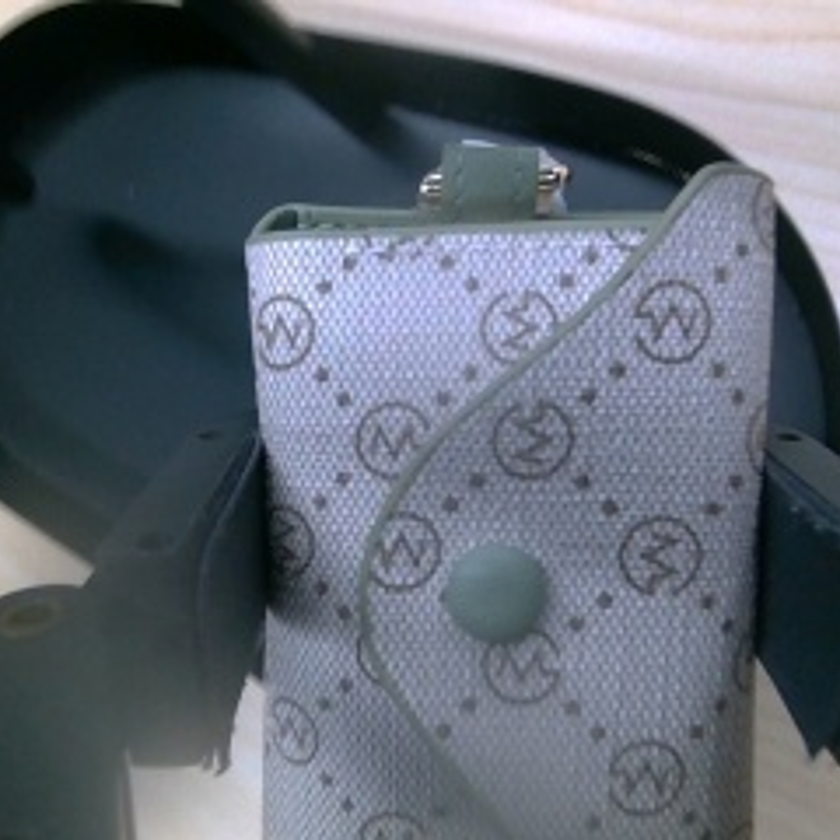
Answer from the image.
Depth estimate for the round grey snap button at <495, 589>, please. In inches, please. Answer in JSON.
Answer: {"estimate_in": 3.1}
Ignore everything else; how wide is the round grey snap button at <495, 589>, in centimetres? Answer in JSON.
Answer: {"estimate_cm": 1.0}
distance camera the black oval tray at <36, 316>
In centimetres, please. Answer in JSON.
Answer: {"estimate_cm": 26.2}
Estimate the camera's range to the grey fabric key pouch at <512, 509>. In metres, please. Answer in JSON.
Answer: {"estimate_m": 0.079}
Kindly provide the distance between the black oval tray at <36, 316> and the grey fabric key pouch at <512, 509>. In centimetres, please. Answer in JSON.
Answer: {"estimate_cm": 23.7}
